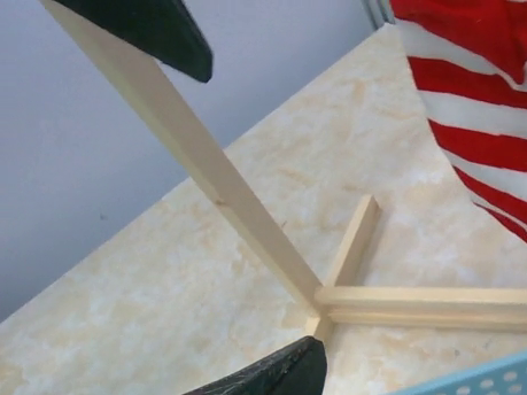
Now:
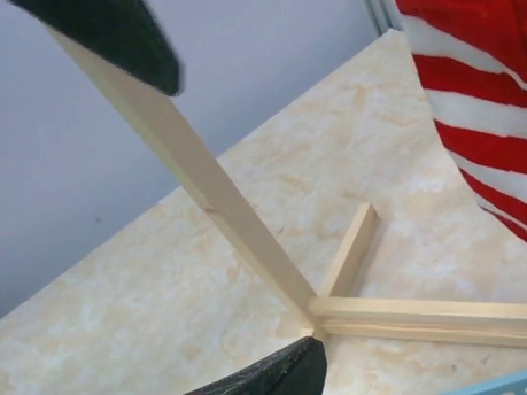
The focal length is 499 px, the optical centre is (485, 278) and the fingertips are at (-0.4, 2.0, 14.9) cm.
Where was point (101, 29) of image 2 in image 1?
[138, 21]
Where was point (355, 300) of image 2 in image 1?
[359, 289]
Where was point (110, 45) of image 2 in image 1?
[145, 36]
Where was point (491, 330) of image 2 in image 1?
[492, 315]
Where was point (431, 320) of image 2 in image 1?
[433, 308]
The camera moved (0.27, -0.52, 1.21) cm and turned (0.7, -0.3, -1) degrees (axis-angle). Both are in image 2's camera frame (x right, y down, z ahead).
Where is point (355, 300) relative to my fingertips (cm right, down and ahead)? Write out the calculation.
Same point in image 1: (359, 289)
Lens distortion: small
Corrected for the turn = (359, 289) rotated by (-0.7, 0.3, 1) degrees = (362, 293)
Disparity in x = 362 - 355 = 7 px, too small to triangulate
Estimated depth: about 39.1 cm
Right of the camera = (x - centre x) * depth / focal length = (355 - 485) * 39.1 / 499 = -10.2 cm
Down from the camera = (y - centre y) * depth / focal length = (300 - 278) * 39.1 / 499 = 1.7 cm
Offset = (right, down, depth) - fingertips = (-10.2, 1.7, 39.1) - (-0.4, 2.0, 14.9) = (-9.8, -0.3, 24.2) cm
Between the fingers? no
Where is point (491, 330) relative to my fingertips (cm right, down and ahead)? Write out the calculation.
Same point in image 1: (492, 315)
Lens distortion: small
Corrected for the turn = (492, 315) rotated by (-0.7, 0.3, 1) degrees = (494, 321)
Disparity in y = 321 - 330 = -9 px, too small to triangulate
Estimated depth: about 37.0 cm
Right of the camera = (x - centre x) * depth / focal length = (491 - 485) * 37.0 / 499 = 0.4 cm
Down from the camera = (y - centre y) * depth / focal length = (330 - 278) * 37.0 / 499 = 3.9 cm
Offset = (right, down, depth) - fingertips = (0.4, 3.9, 37.0) - (-0.4, 2.0, 14.9) = (0.8, 1.9, 22.1) cm
Between the fingers? no
